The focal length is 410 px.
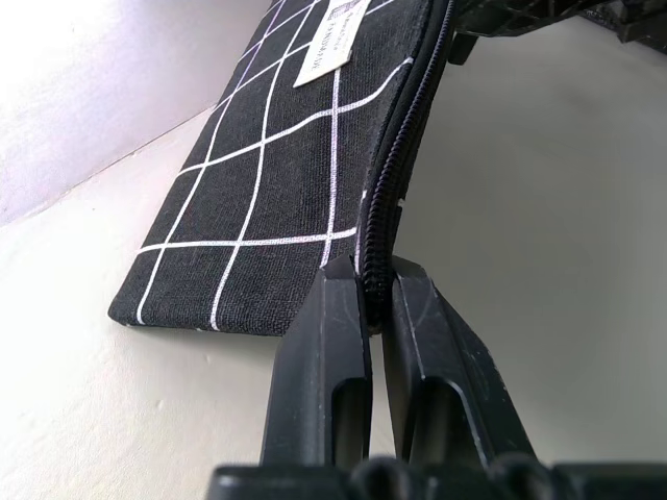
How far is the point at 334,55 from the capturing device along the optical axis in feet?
0.491

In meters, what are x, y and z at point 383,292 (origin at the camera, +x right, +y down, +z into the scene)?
(0.010, 0.008, 0.083)

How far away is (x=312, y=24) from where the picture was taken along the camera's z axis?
177 mm

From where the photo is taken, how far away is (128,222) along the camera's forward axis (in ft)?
0.580

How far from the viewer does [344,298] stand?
7.4 cm

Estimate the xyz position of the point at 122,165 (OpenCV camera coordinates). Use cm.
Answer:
(-10.0, -4.1, 19.3)

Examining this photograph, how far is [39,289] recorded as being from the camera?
0.160 m

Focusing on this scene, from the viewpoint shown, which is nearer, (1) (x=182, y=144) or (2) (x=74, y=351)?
(2) (x=74, y=351)

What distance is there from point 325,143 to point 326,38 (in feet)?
0.183

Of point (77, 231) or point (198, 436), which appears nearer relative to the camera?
point (198, 436)

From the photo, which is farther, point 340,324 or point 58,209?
point 58,209

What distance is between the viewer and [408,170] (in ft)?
0.316

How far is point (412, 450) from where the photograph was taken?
0.069 m

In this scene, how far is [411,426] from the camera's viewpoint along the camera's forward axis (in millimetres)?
66

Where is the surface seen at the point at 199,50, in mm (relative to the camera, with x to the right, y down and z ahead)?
(-77, -115, 234)

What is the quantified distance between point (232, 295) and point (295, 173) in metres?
0.045

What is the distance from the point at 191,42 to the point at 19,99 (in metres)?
0.094

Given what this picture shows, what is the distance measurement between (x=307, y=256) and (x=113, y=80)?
0.174 metres

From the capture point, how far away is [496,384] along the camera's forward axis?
62 millimetres

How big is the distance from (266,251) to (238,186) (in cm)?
3.6

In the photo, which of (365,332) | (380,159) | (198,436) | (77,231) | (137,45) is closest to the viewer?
(365,332)

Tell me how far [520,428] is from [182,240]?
13.4 cm

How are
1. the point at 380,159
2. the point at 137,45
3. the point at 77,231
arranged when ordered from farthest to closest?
the point at 137,45, the point at 77,231, the point at 380,159
